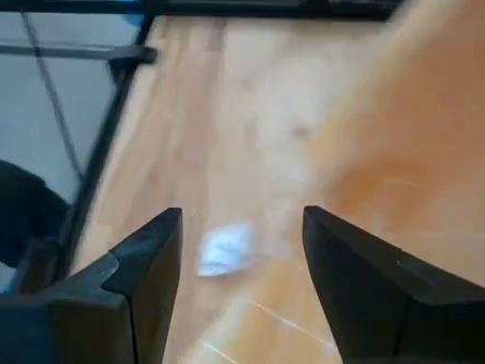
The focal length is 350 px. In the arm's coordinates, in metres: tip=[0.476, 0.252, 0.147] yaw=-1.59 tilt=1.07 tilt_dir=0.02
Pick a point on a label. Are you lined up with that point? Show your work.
Label: at (222, 248)
Going straight down, the gripper lands at: (239, 354)
Offset right in the picture ≈ -0.009 m
Offset up in the picture ≈ 0.075 m
Picture right, in the arm's axes = (cos(yaw), sin(yaw)) = (cos(-1.59), sin(-1.59)) = (-0.019, -1.000)
Picture up, in the arm's axes = (-sin(yaw), cos(yaw)) = (1.000, -0.019)
Move = offset right × picture right + offset up × picture up = -0.009 × (-0.019, -1.000) + 0.075 × (1.000, -0.019) = (0.075, 0.008) m
Goal = tip + move = (0.476, 0.252) + (0.075, 0.008) = (0.551, 0.260) m
Distance to move = √(0.075² + 0.008²) = 0.075 m
Lined up (within 0.02 m)? 0.075 ≥ 0.02, so no
